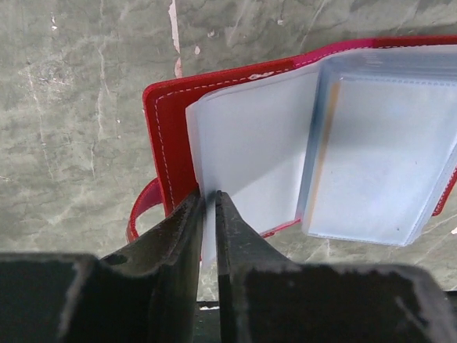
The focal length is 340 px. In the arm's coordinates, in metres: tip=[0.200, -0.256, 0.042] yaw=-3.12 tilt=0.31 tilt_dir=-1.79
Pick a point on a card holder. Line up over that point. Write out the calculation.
Card holder: pixel (167, 132)
Spot straight below the gripper: (206, 154)
Error right in the image ≈ -0.016 m
Error up in the image ≈ 0.031 m
Image right, in the arm's axes = (cos(yaw), sin(yaw)) = (cos(-3.12), sin(-3.12)) = (-1.000, -0.022)
Image up, in the arm's axes = (-sin(yaw), cos(yaw)) = (0.022, -1.000)
Move = error right × image right + error up × image up = -0.016 × (-1.000, -0.022) + 0.031 × (0.022, -1.000) = (0.017, -0.031) m
Goal = tip + move = (0.200, -0.256) + (0.017, -0.031) = (0.217, -0.287) m
Length of the move = √(0.017² + (-0.031)²) = 0.035 m
Lined up before the move (within 0.02 m)? 0.035 ≥ 0.02, so no
